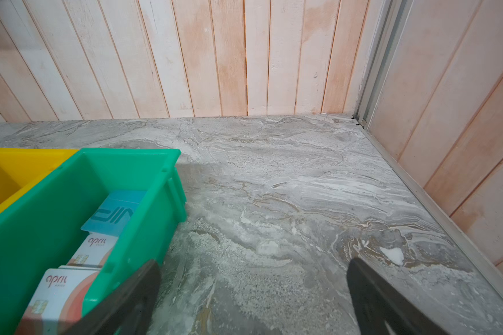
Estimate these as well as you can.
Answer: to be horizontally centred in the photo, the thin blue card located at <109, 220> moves right.
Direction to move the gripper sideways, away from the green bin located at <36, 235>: right.
